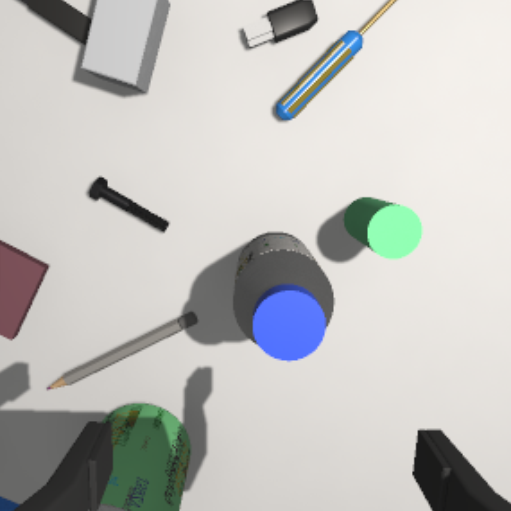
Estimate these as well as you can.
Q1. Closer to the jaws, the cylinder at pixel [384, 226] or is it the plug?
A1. The cylinder.

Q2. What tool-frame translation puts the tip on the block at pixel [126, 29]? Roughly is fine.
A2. Left: 0.06 meters; up: 0.13 meters; forward: 0.19 meters.

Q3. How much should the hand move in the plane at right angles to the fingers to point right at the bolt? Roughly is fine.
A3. Left: 0.07 meters; up: 0.04 meters.

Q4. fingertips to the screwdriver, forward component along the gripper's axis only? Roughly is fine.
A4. Approximately 0.21 meters.

